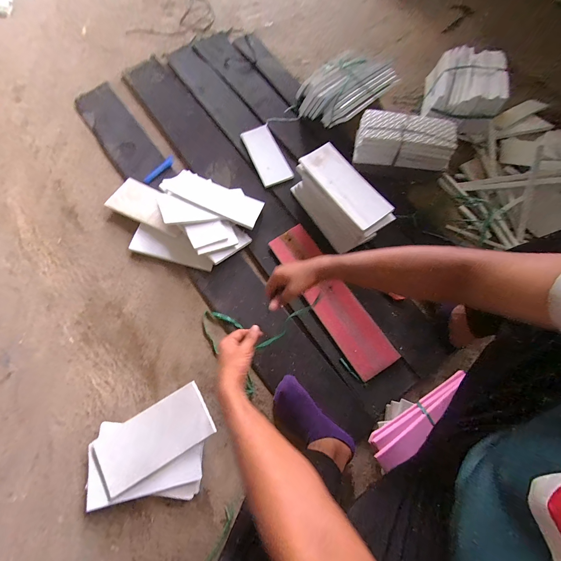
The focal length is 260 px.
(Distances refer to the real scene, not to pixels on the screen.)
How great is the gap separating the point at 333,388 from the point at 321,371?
0.05 metres

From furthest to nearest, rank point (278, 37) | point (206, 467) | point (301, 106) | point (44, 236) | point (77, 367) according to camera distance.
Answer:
point (278, 37) → point (301, 106) → point (44, 236) → point (77, 367) → point (206, 467)

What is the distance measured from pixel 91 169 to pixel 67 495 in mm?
979

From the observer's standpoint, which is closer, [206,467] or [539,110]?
[206,467]

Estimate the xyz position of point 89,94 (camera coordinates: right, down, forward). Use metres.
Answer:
(-0.740, -0.719, 1.006)

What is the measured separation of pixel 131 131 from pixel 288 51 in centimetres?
75.5

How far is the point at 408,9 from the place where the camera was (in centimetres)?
130.1

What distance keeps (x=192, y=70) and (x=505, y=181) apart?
119.3 cm

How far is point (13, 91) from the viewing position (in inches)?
40.03

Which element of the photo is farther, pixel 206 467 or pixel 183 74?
pixel 183 74

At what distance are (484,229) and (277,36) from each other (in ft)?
3.80

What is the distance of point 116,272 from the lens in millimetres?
818

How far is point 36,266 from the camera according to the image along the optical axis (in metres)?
0.83

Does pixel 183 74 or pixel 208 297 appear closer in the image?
pixel 208 297

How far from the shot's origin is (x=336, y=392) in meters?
0.70

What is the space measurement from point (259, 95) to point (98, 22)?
0.90 metres

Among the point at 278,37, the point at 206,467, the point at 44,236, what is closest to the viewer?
the point at 206,467

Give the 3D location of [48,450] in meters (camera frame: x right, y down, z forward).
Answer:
(-0.590, 0.433, 0.661)

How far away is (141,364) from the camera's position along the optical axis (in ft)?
2.42

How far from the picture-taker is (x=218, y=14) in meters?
1.15

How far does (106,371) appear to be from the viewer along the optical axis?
0.73 metres

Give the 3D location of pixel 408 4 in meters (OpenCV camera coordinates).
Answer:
(0.634, -1.371, 1.291)

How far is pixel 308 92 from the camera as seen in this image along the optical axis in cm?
96.2
